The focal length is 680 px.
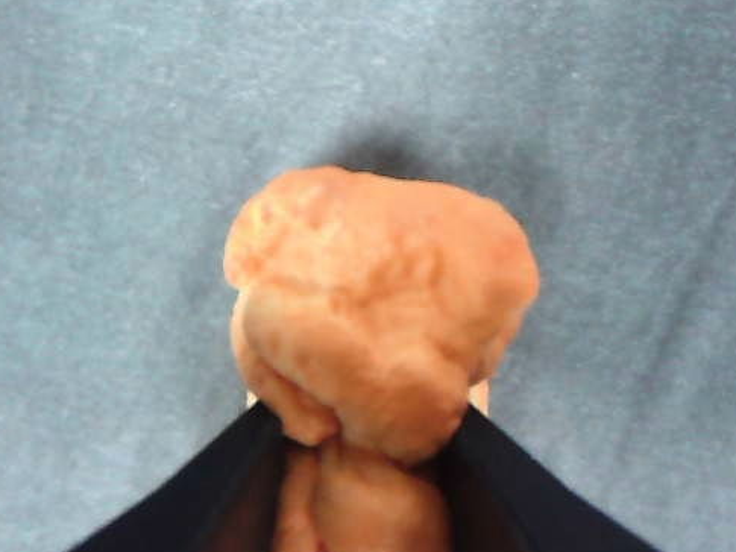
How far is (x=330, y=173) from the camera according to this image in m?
0.112

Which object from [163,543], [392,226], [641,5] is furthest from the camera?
[641,5]

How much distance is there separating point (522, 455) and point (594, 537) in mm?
20

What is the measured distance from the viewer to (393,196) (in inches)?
4.22

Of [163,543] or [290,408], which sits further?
[290,408]

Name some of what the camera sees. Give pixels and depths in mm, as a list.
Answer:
- bread (375, 316): 97 mm

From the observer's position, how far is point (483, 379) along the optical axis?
0.109m

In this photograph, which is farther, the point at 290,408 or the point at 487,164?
the point at 487,164

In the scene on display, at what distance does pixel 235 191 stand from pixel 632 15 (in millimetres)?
93

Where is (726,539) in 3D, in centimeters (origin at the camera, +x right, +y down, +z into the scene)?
(7.4, 5.4, 14.5)

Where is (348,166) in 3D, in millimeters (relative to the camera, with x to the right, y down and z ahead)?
(-4, -24, 148)

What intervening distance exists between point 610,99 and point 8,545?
162 millimetres

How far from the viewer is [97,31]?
0.150 metres

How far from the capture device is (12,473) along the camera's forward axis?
151 mm

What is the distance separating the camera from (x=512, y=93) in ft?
0.481

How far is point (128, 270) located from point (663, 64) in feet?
0.406

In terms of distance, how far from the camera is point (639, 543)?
2.98 inches

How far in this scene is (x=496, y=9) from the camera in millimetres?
146
